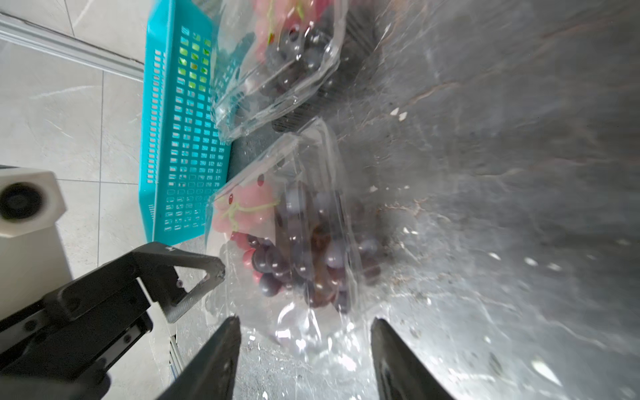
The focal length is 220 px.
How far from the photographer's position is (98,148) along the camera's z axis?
22.12 inches

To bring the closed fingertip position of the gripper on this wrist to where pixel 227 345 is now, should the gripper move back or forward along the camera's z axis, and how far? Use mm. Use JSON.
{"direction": "back", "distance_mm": 22}

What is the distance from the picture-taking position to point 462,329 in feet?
0.42

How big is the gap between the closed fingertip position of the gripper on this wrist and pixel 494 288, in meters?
0.10

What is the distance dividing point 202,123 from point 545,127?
13.38 inches

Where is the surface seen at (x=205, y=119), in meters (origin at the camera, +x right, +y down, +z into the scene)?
(-0.143, -0.107, 0.316)

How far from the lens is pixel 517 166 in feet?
0.37

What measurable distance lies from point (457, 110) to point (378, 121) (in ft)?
0.17

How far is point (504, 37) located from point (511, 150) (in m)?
0.06

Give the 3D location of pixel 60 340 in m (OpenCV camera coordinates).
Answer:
(-0.148, 0.079, 0.134)

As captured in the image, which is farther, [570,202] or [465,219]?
[465,219]

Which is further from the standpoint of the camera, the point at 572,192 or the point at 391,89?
the point at 391,89

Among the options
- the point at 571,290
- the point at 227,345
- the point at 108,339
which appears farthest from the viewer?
the point at 108,339

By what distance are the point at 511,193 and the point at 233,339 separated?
0.469 feet

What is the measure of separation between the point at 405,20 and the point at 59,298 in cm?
28.0

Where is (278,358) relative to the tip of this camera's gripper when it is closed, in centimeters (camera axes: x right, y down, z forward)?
(-3.5, 12.1, 16.6)

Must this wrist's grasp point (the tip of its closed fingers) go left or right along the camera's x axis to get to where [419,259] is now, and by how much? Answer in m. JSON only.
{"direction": "right", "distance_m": 0.073}

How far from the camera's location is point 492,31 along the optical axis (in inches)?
4.77

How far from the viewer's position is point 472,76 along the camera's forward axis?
128 mm

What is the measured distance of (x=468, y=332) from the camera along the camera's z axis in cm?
12.7

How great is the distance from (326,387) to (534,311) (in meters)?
0.17

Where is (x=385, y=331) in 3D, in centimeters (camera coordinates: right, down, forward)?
(2.9, 4.6, 8.5)

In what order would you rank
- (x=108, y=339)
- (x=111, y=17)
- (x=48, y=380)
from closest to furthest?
(x=48, y=380)
(x=108, y=339)
(x=111, y=17)

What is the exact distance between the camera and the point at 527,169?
0.11 metres

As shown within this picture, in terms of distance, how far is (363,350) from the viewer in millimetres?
177

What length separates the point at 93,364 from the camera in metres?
0.15

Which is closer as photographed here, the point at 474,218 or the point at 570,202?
the point at 570,202
